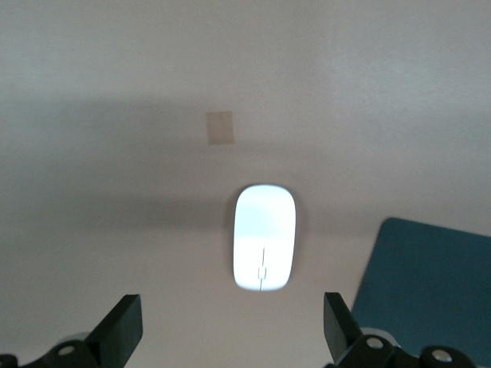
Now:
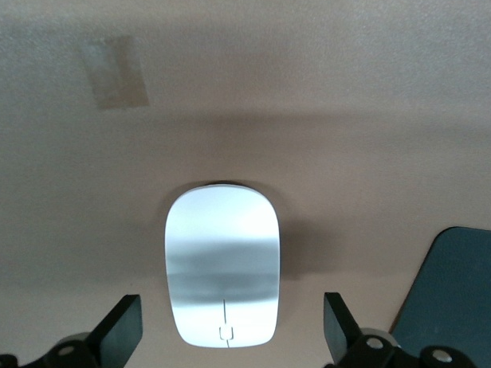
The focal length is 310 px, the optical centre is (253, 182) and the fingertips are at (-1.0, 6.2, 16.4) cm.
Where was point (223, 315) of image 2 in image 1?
[262, 258]
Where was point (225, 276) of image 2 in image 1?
[266, 235]
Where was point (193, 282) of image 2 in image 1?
[248, 235]
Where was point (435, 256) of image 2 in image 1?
[383, 236]
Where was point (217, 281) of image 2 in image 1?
[261, 237]
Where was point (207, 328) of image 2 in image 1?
[251, 269]
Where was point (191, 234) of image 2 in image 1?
[249, 209]
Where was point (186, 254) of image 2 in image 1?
[245, 220]
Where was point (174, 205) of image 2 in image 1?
[241, 194]
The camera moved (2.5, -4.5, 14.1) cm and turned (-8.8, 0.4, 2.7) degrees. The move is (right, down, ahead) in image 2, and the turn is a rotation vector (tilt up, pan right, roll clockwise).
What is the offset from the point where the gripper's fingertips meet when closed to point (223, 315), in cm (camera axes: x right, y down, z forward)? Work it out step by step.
Match in image 1: (262, 258)
Lens distortion: small
Corrected for the turn = (262, 258) rotated by (8.8, -0.4, -2.7) degrees = (262, 209)
Shift in y = 209 - 315 = -106 px
Pixels from centre = 209 - 182 = 27 px
Depth = (focal length * move down - pixels from centre * move ahead) / shift = (310 * (-4.5) - 27 * 14.1) / (-106) = (-1395 - 380.7) / (-106) = -1775.7 / (-106) = 16.8 cm
Right of the camera = (x - centre x) * depth / focal length = (223 - 253) * 16.8 / 310 = -1.6 cm
Down from the camera = (y - centre y) * depth / focal length = (315 - 182) * 16.8 / 310 = 7.2 cm
Offset = (right, down, depth) - fingertips = (-1.6, 7.2, 16.8) - (-1.0, 6.2, 16.4) = (-0.6, 1.0, 0.4) cm
Between the fingers? maybe
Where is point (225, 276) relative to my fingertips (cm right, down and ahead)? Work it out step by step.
Match in image 1: (266, 235)
Lens distortion: small
Corrected for the turn = (266, 235) rotated by (8.8, -0.4, -2.7) degrees = (265, 186)
Shift in y = 186 - 276 = -90 px
Pixels from centre = 186 - 182 = 4 px
Depth = (focal length * move down - pixels from centre * move ahead) / shift = (310 * (-4.5) - 4 * 14.1) / (-90) = (-1395 - 56.4) / (-90) = -1451.4 / (-90) = 16.1 cm
Right of the camera = (x - centre x) * depth / focal length = (225 - 253) * 16.1 / 310 = -1.5 cm
Down from the camera = (y - centre y) * depth / focal length = (276 - 182) * 16.1 / 310 = 4.9 cm
Offset = (right, down, depth) - fingertips = (-1.5, 4.9, 16.1) - (-1.0, 6.2, 16.4) = (-0.5, -1.3, -0.3) cm
Between the fingers? maybe
